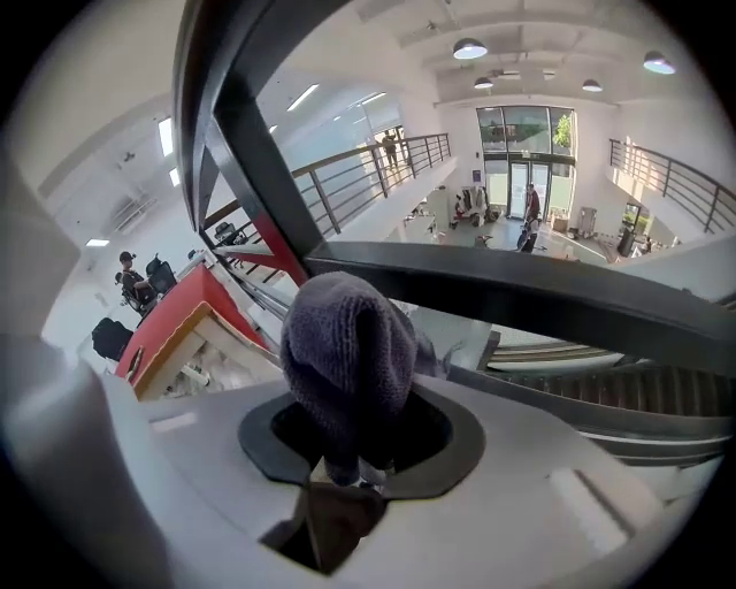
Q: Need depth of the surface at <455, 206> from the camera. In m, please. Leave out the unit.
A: 5.988
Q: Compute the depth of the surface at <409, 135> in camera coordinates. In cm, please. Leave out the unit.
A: 309.1
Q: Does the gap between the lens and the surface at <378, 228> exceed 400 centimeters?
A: no
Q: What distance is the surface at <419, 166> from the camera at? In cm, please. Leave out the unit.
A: 355.3
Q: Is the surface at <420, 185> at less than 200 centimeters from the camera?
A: no
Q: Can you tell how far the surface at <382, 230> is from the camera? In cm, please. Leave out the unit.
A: 242.4
